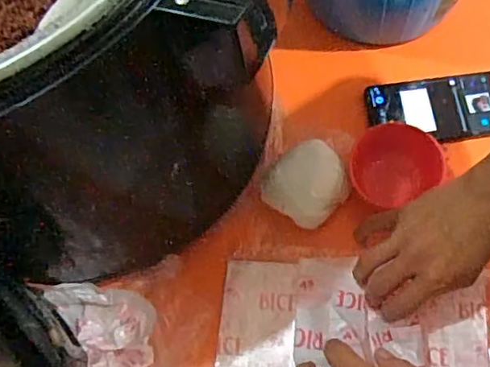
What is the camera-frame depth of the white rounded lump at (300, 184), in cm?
53.5
